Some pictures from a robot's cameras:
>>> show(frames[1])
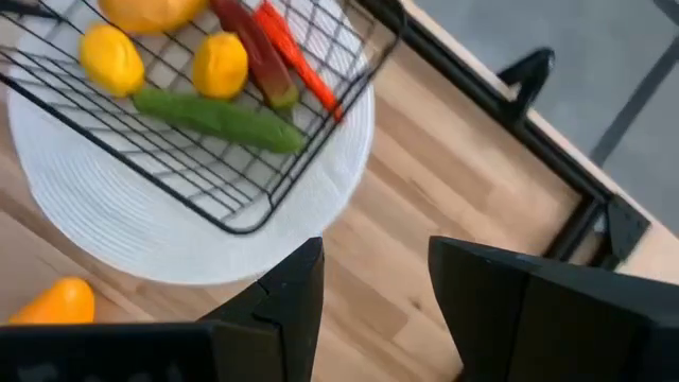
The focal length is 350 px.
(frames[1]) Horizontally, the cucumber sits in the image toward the left.
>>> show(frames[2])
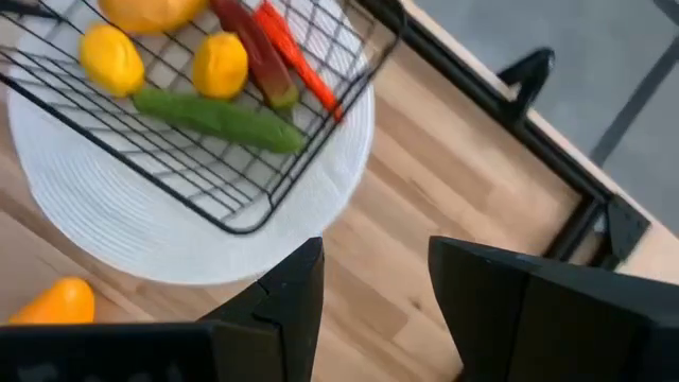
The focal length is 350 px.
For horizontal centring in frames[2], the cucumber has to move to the right.
